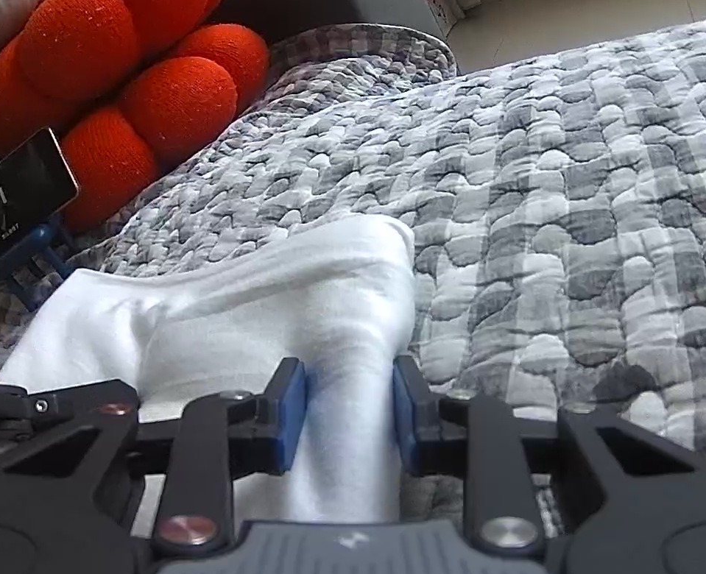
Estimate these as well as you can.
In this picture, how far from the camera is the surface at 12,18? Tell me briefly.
439mm or so.
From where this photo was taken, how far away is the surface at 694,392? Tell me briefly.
114mm, roughly.
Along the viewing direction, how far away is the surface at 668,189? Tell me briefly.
I'd say 166mm.
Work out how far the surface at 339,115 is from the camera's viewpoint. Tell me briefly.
About 359mm from the camera.
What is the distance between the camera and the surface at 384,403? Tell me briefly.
132mm.
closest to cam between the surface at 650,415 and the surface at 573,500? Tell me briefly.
It looks like the surface at 573,500 is nearer.
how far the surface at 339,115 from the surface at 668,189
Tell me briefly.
roughly 242mm
